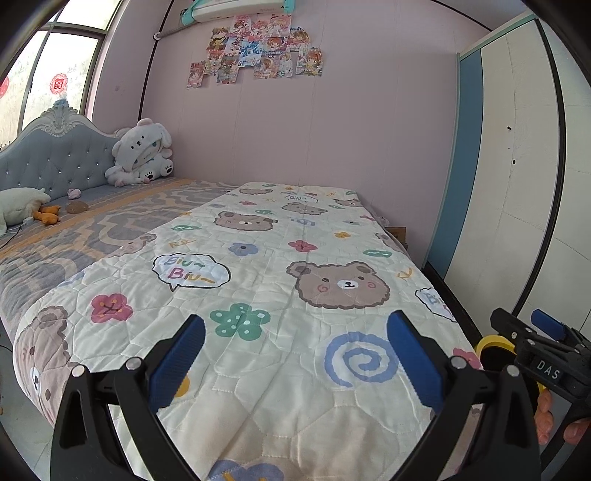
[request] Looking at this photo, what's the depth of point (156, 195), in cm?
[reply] 121.2
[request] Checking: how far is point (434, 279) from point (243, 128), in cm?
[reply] 197.5
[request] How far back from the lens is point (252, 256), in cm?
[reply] 55.3
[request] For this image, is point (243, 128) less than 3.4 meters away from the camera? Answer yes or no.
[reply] Yes
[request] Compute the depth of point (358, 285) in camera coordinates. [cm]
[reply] 48.1
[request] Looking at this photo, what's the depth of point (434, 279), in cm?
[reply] 157.3
